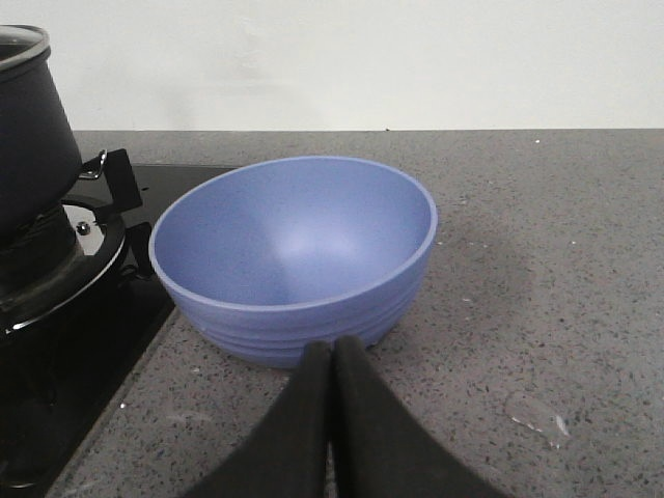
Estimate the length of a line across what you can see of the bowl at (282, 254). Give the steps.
Actual size ≈ 13.0 cm
Opposite edges: (170, 294), (435, 219)
Size in pixels = sqrt((435 - 170)^2 + (294 - 219)^2) = 275 px
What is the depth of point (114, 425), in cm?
25.5
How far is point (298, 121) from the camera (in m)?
0.566
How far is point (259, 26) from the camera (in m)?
0.515
